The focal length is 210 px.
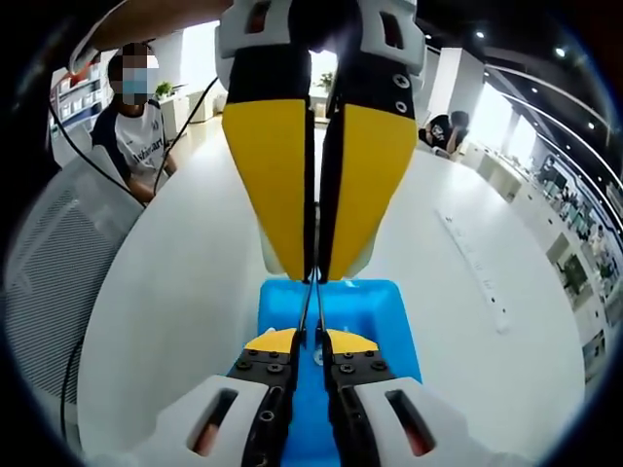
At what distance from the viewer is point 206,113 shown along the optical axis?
10.242ft

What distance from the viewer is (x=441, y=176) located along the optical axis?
0.564m

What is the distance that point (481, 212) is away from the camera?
445 millimetres

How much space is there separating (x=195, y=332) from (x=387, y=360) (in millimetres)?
188

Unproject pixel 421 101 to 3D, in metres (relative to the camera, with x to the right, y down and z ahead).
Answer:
(1.992, -2.509, 2.770)

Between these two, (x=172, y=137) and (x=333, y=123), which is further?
(x=172, y=137)

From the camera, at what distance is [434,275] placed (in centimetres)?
25.9

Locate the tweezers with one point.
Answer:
[320, 305]

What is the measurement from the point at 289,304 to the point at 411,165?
581mm

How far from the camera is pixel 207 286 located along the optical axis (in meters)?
0.205

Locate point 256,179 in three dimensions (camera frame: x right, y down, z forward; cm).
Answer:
(-1.3, -1.4, 4.6)

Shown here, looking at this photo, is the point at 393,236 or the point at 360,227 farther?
the point at 393,236

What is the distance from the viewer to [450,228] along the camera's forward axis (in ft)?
1.152

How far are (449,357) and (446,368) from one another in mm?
15

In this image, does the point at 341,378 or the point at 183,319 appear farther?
the point at 183,319

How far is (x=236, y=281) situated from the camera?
0.217 m

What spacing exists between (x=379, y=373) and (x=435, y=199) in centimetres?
47.3

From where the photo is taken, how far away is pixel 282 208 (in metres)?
0.049
